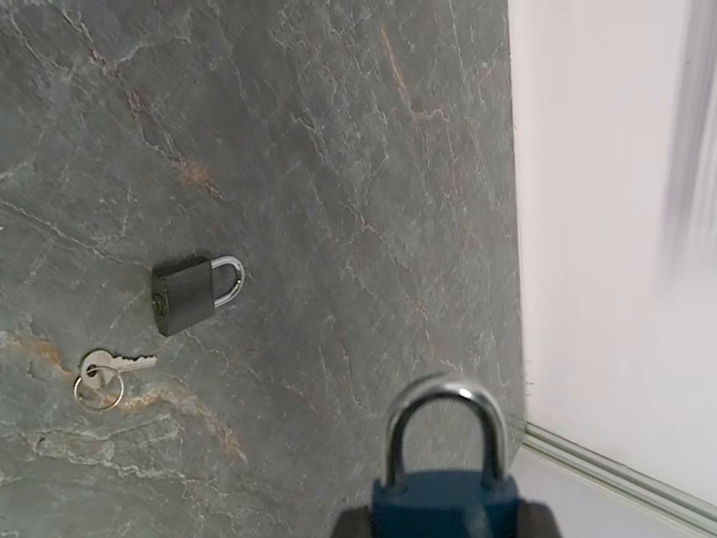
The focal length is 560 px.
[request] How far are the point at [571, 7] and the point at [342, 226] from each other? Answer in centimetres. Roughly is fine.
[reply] About 32 centimetres
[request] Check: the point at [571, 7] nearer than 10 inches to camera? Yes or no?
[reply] No
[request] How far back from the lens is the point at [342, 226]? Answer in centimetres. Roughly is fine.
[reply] About 40 centimetres
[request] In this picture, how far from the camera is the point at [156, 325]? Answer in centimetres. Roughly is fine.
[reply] About 31 centimetres
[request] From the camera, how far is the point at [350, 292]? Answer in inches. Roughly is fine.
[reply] About 17 inches
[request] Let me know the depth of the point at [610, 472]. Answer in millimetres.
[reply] About 869 millimetres
